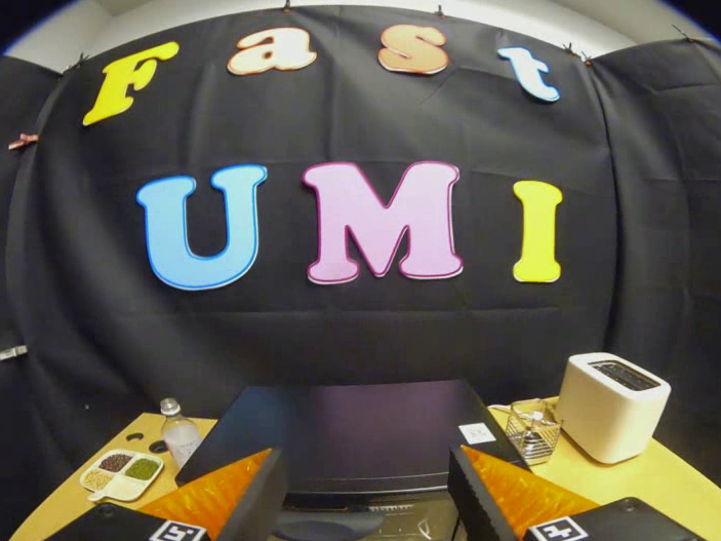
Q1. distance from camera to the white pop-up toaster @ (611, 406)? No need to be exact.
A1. 36 centimeters.

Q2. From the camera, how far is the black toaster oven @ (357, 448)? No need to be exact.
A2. 27 centimeters.

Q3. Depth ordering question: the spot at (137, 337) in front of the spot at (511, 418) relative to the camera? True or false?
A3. False.

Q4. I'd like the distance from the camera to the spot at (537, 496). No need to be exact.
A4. 7 centimeters.

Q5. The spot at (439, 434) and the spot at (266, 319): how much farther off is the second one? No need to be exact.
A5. 44 centimeters.

